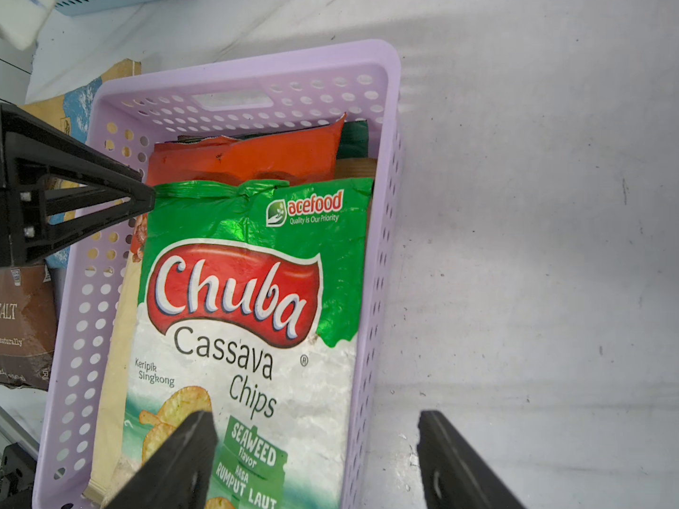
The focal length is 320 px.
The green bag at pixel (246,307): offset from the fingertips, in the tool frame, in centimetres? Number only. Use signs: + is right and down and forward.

(-4.6, 3.5, 10.3)

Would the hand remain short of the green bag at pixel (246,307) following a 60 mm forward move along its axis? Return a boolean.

true

